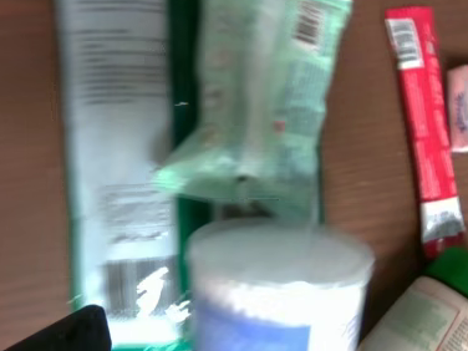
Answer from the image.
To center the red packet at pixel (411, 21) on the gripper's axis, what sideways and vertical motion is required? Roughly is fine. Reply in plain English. Correction is 8 cm to the right and 5 cm up.
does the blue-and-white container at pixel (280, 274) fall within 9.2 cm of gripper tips yes
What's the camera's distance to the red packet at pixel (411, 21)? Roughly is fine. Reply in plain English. The red packet at pixel (411, 21) sits about 25 cm away.
